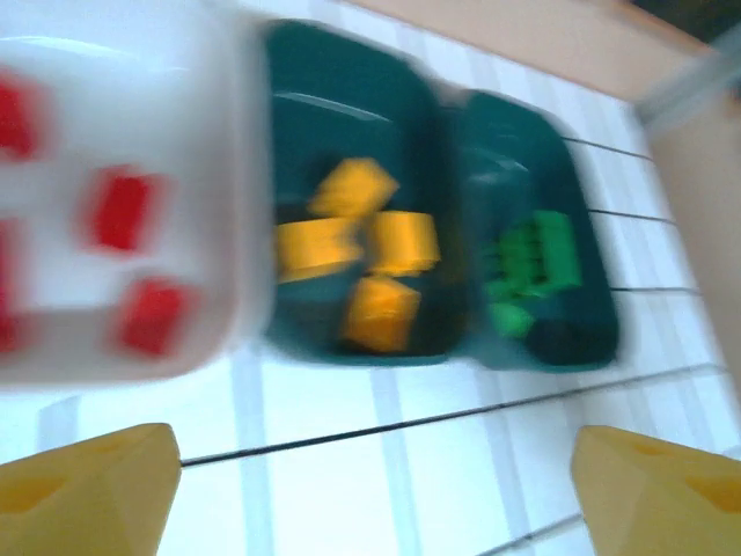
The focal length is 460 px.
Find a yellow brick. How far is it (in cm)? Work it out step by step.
Pixel: (405, 240)
Edges: (405, 212), (405, 275)
Size in pixels = 275 - 212 = 63 px
Physical size ≈ 4.8 cm
Distance from the camera = focal length × physical size / size in pixels = 460 × 4.8 / 63 = 35.0 cm
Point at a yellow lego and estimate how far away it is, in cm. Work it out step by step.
Pixel: (384, 306)
Edges: (350, 305), (410, 323)
Size in pixels = √((410 - 350)² + (323 - 305)²) = 63 px
Physical size ≈ 4.9 cm
Distance from the camera = focal length × physical size / size in pixels = 460 × 4.9 / 63 = 35.8 cm
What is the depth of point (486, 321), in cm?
31.1
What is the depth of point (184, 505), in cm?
25.0
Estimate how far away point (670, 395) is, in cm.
49.5
